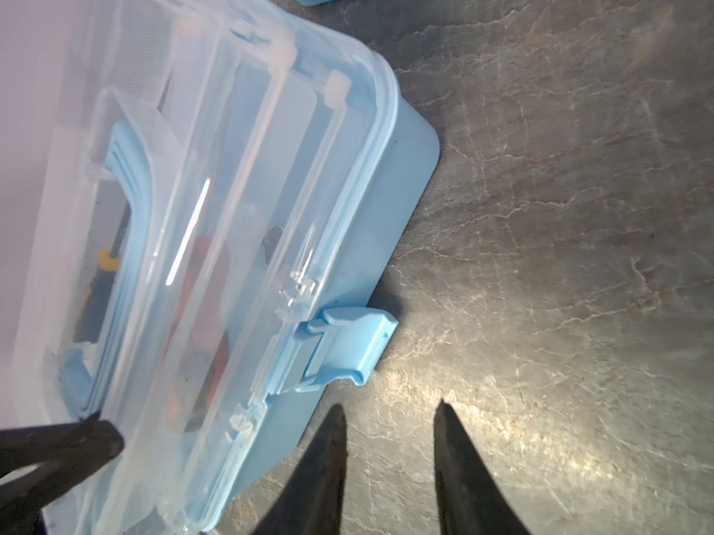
From the hand's current position, the blue latch located at x=348, y=347 is to the left.
Along the tool axis, the blue latch located at x=348, y=347 sits beyond the tool tip by 7.5 cm.
